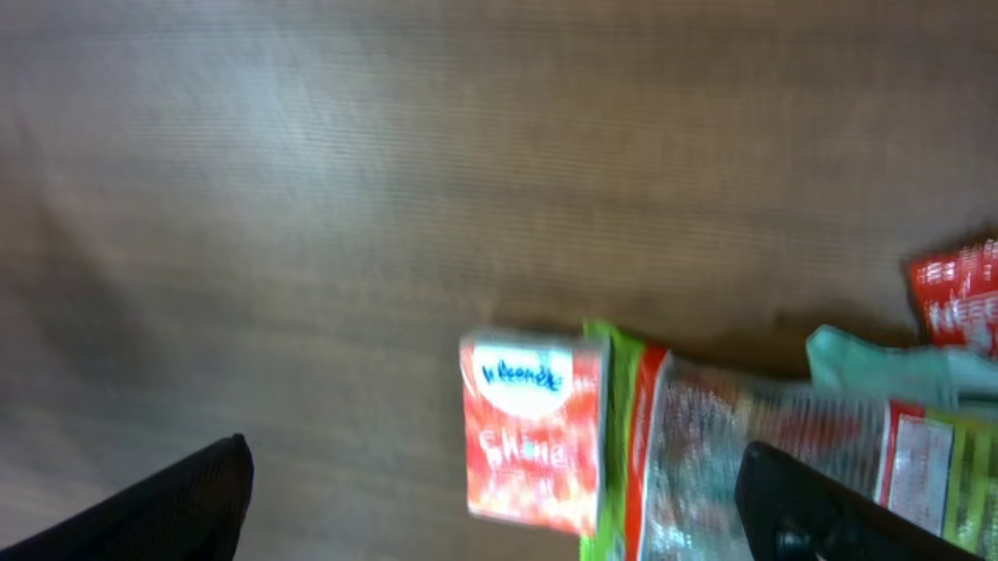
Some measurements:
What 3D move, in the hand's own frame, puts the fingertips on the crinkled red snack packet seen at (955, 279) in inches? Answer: Right: 6.1 inches, then up: 0.1 inches, then forward: 3.2 inches
